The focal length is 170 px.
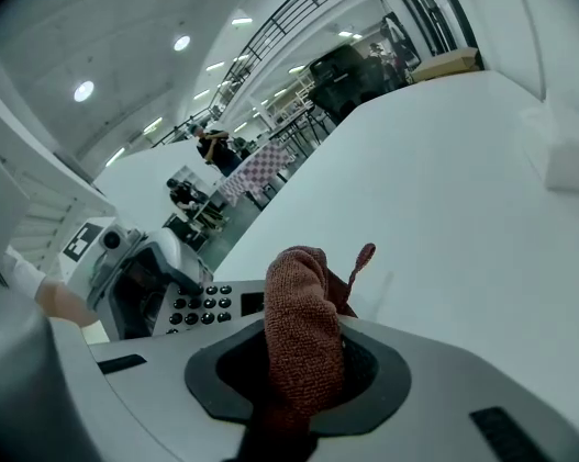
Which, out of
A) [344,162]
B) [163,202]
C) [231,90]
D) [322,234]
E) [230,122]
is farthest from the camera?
[230,122]

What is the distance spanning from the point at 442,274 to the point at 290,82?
5654mm

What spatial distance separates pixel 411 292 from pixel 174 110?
21.653 ft

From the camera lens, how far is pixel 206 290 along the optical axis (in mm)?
122

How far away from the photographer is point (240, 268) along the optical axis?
31.8 centimetres

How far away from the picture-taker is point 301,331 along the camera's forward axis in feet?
0.223

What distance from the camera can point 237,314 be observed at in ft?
0.367

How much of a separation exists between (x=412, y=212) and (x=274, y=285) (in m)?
0.171

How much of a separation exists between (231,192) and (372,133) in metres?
2.005

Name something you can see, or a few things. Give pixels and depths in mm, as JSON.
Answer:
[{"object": "reddish-brown cloth", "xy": [299, 308], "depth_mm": 73}]

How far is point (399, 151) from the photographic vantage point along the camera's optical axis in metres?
0.241

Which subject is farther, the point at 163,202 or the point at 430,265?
the point at 163,202

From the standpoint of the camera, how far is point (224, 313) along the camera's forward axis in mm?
111

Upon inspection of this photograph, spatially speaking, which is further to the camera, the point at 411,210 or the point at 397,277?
the point at 411,210

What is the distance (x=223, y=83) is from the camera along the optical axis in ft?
13.154

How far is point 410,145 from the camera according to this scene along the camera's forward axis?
0.233m

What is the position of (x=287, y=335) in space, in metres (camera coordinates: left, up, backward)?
(0.001, -0.046, -0.067)

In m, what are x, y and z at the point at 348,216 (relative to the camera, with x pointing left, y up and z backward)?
(-0.083, 0.020, -0.224)
